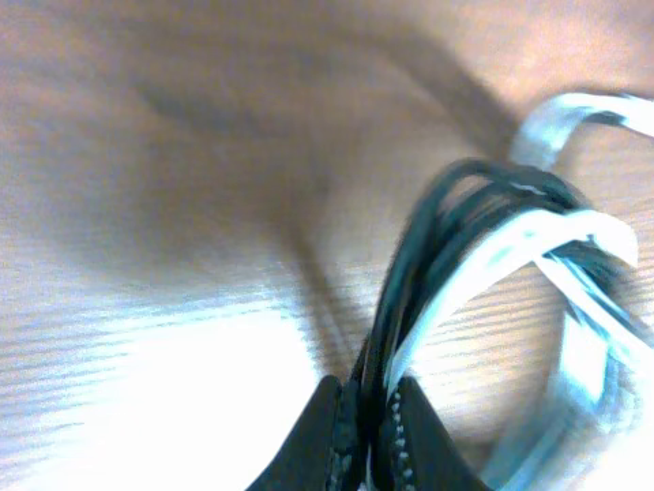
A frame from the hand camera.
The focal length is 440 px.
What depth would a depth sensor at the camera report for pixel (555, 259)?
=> It's about 16.4 cm away.
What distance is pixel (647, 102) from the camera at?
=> Pixel (647, 102) sits about 16.2 cm away.
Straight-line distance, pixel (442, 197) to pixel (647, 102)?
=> ~9.6 cm
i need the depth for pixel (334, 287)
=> Somewhere near 14.7 cm.
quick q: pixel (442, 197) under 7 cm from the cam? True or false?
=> false
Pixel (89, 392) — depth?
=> It's 13.7 cm away.
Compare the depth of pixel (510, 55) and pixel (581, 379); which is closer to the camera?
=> That's pixel (510, 55).
